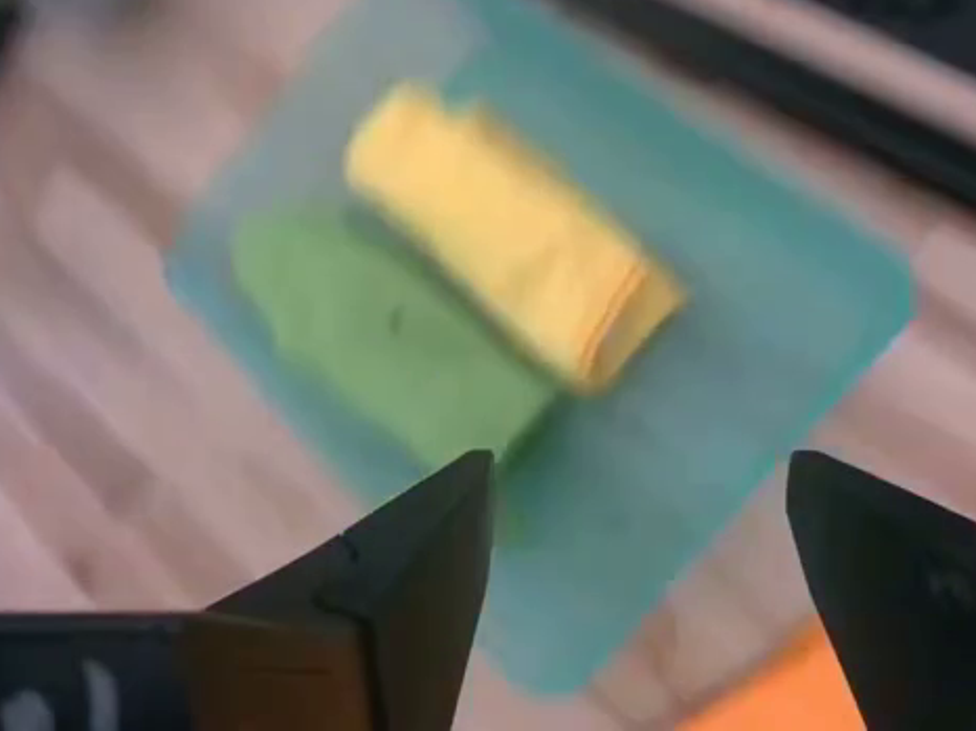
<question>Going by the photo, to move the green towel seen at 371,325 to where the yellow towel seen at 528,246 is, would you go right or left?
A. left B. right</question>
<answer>B</answer>
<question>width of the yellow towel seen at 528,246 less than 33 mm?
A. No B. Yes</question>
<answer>A</answer>
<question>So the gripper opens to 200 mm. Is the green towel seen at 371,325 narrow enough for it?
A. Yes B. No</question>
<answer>A</answer>
